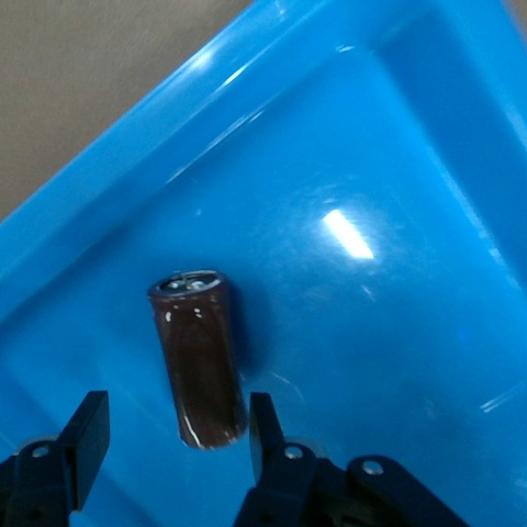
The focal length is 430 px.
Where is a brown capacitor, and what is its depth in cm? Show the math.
Location: (199, 358)
Edges: (185, 273), (224, 446)
Size in pixels = sqrt((224 - 185)^2 + (446 - 273)^2) = 177 px
Real size ≈ 6.5 cm
Distance = focal length * real size / size in pixels = 430 * 6.5 / 177 = 15.8 cm
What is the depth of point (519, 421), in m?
0.182
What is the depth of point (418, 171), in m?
0.155
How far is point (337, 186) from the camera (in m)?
0.158
